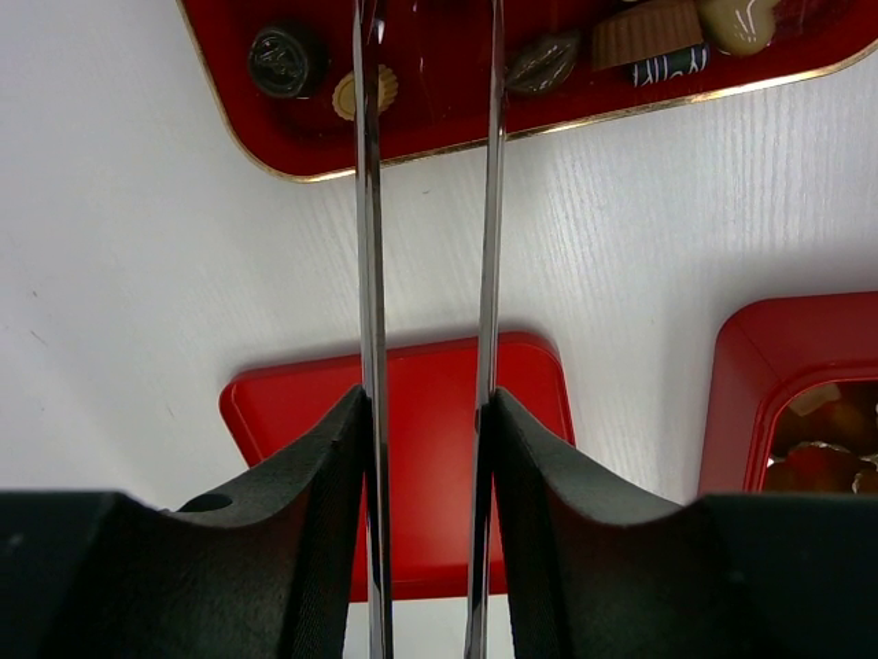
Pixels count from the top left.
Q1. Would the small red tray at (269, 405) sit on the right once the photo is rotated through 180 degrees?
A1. yes

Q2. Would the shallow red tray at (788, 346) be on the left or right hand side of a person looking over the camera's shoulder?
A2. right

